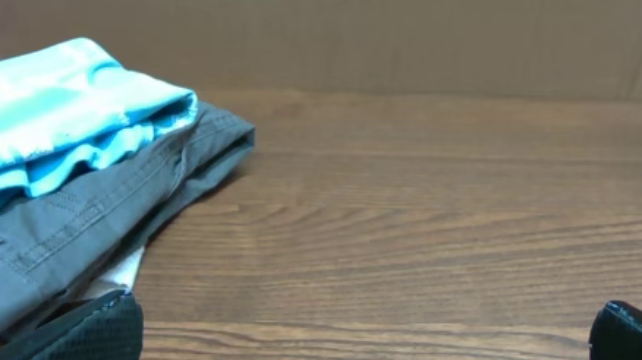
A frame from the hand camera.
| the light blue garment at column 49, row 111 from gripper fingertips | 13.1in |
| gripper tip distance to the cloth at column 28, row 258 | 9.6in |
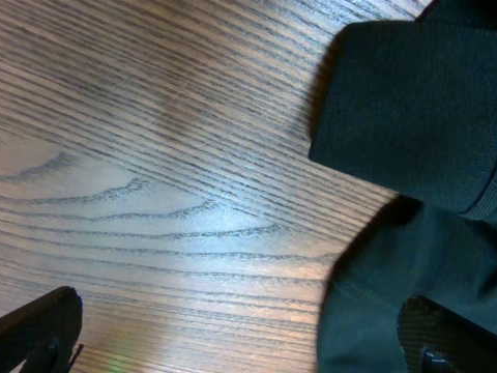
| the dark cloth at column 444, row 123 from gripper fingertips | 3.6in |
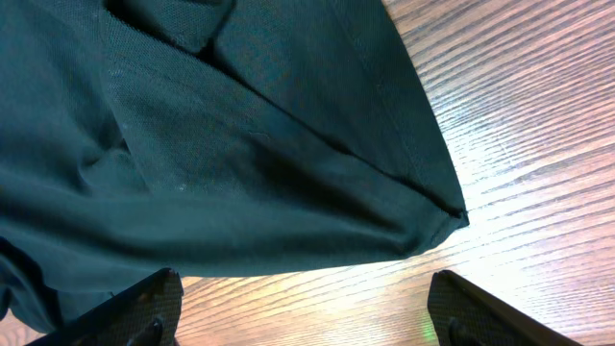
| the fabric at column 223, row 148 from gripper fingertips | 4.4in |
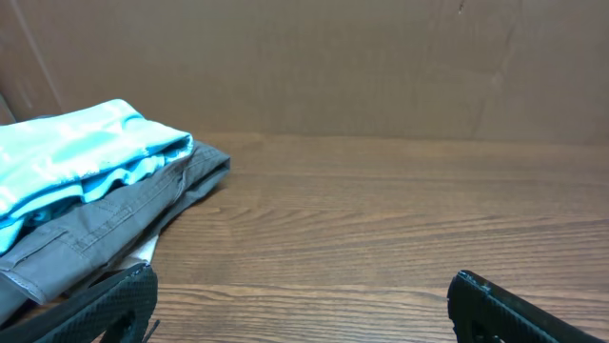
| the cloth at column 83, row 242 from gripper fingertips | 9.6in |
